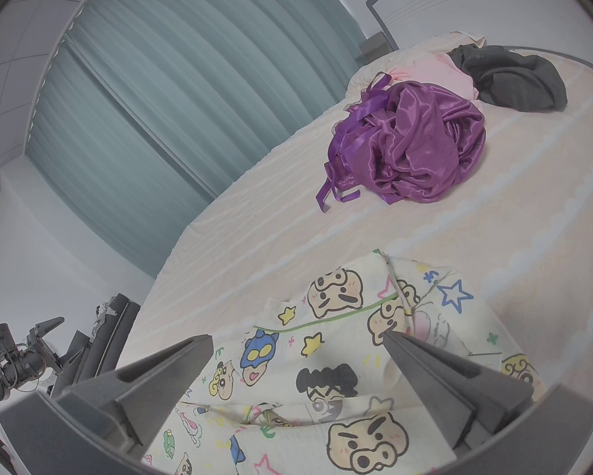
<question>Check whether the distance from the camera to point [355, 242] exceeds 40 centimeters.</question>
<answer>no</answer>
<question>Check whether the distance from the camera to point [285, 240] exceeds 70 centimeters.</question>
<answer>no</answer>
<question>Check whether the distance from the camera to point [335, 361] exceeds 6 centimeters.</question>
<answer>yes</answer>
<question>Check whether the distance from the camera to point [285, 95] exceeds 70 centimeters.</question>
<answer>yes</answer>
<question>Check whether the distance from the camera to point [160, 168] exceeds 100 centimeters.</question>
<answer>yes</answer>
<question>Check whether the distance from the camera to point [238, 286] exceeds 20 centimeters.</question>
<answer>yes</answer>
